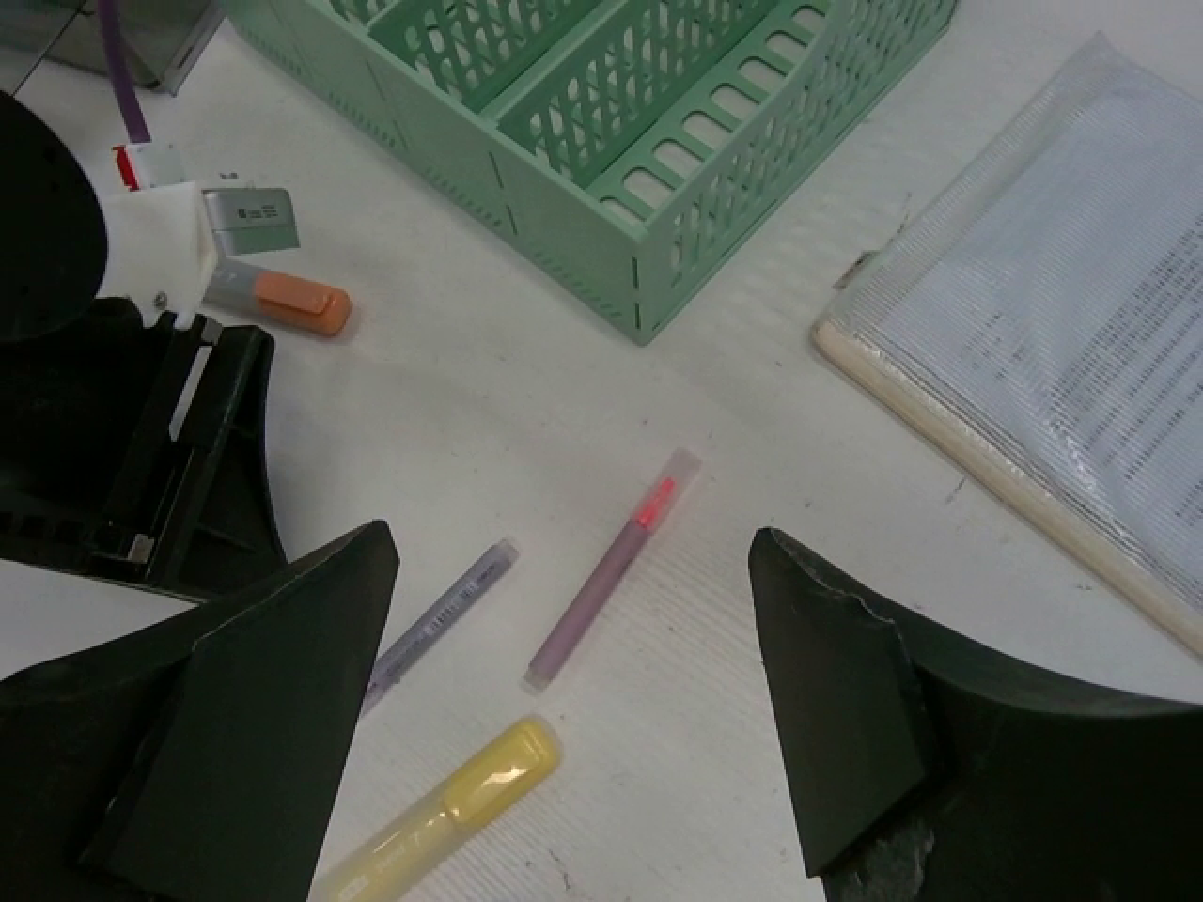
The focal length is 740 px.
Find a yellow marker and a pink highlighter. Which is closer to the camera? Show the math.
Yellow marker: pixel (512, 765), depth: about 28.8 cm
Pink highlighter: pixel (683, 468), depth: about 33.6 cm
Depths: 28.8 < 33.6
Closer: yellow marker
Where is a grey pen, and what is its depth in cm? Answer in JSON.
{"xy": [499, 559], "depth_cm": 32.7}
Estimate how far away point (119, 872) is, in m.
0.070
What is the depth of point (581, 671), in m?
0.311
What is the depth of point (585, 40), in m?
0.307
